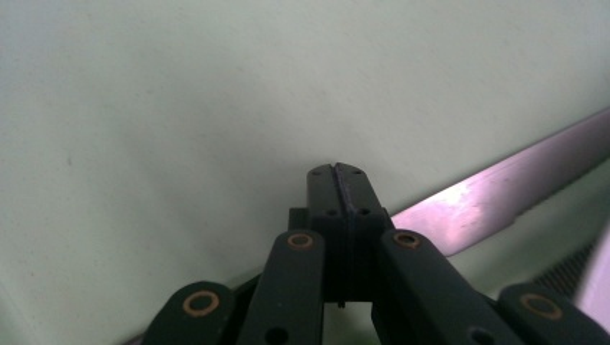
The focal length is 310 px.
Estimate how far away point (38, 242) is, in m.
0.123
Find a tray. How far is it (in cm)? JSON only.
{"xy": [180, 108], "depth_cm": 11.5}
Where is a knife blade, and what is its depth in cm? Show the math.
Pixel: (489, 200)
Edge pixels: (499, 161), (524, 211)
Span in pixels = √((524 - 499)² + (211 - 161)²) = 56 px
Real span ≈ 1.8 cm
Depth = focal length × real span / span in pixels = 310 × 1.8 / 56 = 10.0 cm
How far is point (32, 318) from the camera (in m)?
0.123
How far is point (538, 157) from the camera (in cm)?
10.0
